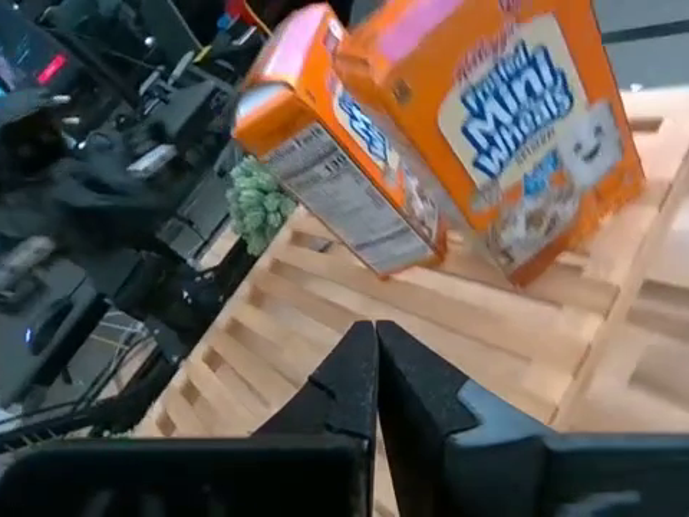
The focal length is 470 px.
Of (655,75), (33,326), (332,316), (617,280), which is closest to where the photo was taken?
(617,280)

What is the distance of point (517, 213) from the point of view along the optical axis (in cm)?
19.4

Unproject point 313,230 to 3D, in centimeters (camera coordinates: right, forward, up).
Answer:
(-2.4, 36.7, 2.2)

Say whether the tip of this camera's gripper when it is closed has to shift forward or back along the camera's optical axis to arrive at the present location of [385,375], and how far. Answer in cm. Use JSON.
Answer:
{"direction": "back", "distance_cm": 2.2}

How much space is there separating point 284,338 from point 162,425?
11.8 cm

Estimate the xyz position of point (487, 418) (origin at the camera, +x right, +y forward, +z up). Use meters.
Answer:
(0.019, 0.063, -0.021)

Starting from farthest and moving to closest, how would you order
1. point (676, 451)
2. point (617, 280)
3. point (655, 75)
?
point (655, 75) → point (617, 280) → point (676, 451)

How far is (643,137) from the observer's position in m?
0.224

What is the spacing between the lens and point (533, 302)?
211 millimetres

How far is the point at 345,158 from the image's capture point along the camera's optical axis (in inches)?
7.79

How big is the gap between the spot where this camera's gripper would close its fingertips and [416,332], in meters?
0.138

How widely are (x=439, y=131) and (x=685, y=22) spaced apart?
1967mm

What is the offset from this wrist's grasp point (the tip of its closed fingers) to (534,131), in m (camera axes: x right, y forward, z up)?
(0.064, 0.070, 0.067)

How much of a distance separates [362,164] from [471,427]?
153 millimetres

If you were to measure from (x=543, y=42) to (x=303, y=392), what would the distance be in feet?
0.503

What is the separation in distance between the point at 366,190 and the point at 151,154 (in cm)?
25.6

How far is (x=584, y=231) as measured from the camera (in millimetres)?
213

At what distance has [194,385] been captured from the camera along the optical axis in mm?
338

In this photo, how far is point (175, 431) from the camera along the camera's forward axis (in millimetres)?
323

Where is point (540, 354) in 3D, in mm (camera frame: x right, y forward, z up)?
(81, 195, -39)

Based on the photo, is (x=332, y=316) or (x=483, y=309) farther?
(x=332, y=316)

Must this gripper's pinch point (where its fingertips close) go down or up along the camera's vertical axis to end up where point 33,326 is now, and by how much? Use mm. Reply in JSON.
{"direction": "down", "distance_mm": 125}

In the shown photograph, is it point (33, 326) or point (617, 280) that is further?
point (33, 326)

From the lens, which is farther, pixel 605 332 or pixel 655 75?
pixel 655 75

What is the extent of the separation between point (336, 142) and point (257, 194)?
0.364m

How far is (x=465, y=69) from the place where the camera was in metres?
0.157

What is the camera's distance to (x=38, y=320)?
961mm
